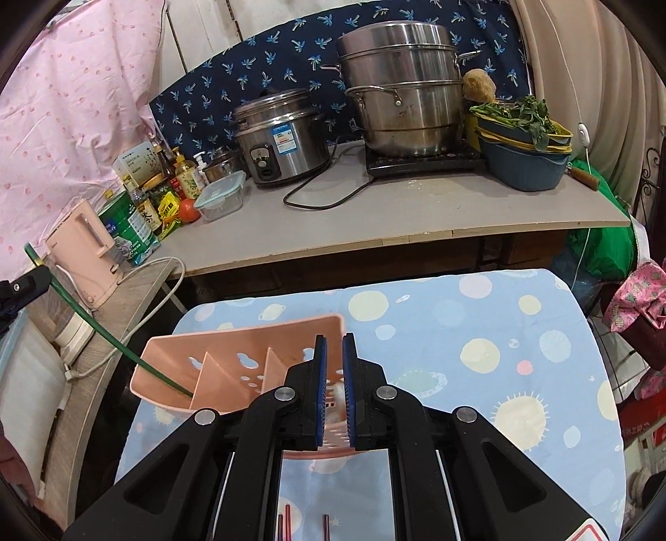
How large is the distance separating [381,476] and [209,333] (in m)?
0.199

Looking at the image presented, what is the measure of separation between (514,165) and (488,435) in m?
0.527

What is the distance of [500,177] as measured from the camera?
1.455ft

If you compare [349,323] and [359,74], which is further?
[359,74]

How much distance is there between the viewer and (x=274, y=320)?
1.229ft

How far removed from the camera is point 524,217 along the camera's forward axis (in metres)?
0.355

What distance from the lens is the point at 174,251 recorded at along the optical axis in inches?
23.06

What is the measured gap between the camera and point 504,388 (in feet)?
0.686

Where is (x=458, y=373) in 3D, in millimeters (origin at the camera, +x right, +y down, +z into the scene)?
(133, 100, 241)

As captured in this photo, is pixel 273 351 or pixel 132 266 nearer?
pixel 273 351

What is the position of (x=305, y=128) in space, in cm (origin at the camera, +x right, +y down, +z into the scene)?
(-7.5, -39.3, 58.9)

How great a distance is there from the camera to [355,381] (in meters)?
0.085

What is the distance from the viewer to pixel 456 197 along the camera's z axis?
0.442 metres

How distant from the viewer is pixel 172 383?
192mm

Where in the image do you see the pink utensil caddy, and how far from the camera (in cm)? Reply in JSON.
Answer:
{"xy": [246, 358], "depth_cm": 19.5}

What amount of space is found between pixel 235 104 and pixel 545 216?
101.0cm

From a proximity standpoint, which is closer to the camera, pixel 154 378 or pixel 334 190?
pixel 154 378

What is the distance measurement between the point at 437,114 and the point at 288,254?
420 millimetres
